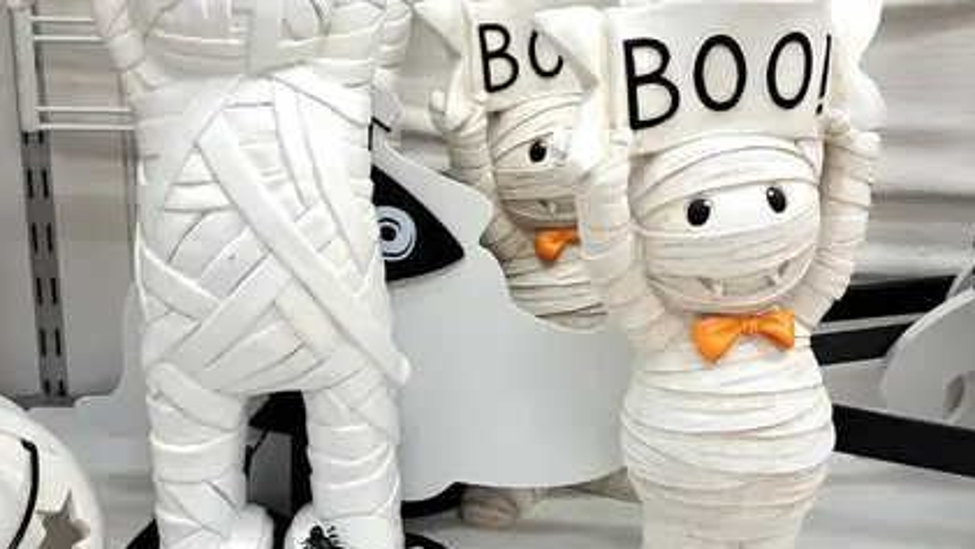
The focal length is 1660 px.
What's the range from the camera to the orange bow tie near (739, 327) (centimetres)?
77.7 cm.
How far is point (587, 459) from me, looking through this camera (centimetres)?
90.3 cm.
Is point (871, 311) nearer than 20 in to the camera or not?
No.
